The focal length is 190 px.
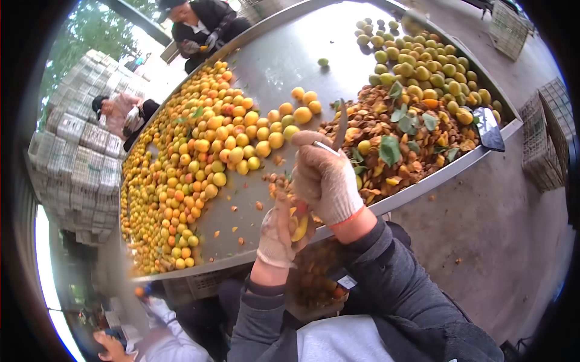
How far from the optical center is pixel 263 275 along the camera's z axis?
26.5 cm

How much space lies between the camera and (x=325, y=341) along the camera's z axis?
0.211 m

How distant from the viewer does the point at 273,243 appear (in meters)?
0.260

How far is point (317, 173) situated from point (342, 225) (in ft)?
0.264

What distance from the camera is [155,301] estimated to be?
0.506m

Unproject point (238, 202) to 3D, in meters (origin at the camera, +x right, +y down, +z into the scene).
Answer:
(-0.182, 0.058, 0.539)

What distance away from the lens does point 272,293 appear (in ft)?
0.906

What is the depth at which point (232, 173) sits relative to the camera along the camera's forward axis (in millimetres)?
554

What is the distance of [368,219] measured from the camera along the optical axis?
0.788 ft

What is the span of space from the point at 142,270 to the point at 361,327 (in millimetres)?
1149

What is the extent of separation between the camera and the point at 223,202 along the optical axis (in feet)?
1.843

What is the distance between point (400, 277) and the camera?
0.226m

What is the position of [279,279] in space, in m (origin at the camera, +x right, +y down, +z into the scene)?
(-0.031, 0.160, 0.276)

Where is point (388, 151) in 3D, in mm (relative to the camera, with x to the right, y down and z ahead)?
(176, -62, 333)
